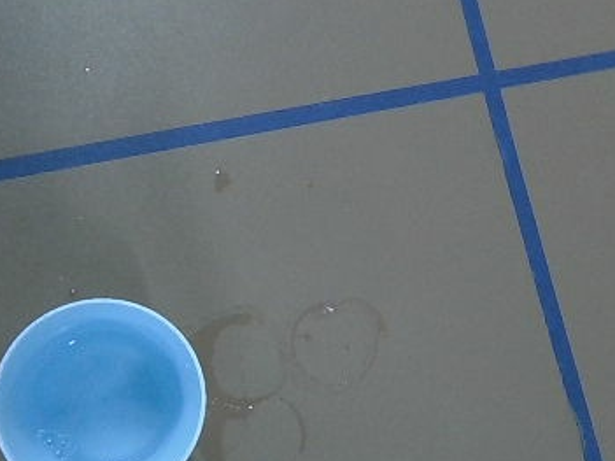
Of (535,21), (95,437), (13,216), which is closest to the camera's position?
(95,437)

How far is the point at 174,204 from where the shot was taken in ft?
1.319

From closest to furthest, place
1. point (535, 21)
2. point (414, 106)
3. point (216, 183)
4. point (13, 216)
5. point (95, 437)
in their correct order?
point (95, 437)
point (13, 216)
point (216, 183)
point (414, 106)
point (535, 21)

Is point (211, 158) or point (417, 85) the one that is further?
point (417, 85)

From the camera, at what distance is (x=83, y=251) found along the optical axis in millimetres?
387

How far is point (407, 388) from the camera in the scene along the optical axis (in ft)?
1.327

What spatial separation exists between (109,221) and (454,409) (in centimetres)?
19.6

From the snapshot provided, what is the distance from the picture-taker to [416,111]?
44.2 centimetres

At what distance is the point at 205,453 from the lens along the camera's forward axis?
37.6cm

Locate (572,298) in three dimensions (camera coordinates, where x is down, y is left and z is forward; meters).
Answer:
(0.037, -0.142, 0.435)

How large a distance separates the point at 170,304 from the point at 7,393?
0.102 metres

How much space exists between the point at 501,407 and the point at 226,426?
14.3 cm

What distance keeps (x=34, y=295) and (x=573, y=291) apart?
278mm

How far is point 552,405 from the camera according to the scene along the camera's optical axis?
41.8cm

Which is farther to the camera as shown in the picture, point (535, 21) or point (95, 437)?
point (535, 21)

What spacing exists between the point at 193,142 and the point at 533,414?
22.4 centimetres

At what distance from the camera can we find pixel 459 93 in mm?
450

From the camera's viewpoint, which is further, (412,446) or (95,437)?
(412,446)

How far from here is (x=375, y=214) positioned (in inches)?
16.65

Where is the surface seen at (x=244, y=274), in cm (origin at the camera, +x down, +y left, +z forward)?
(2.2, 3.1, 40.1)

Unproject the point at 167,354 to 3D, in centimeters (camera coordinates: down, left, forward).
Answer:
(5.3, 5.9, 33.9)

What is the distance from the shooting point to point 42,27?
0.410m

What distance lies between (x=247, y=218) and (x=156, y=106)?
73 millimetres
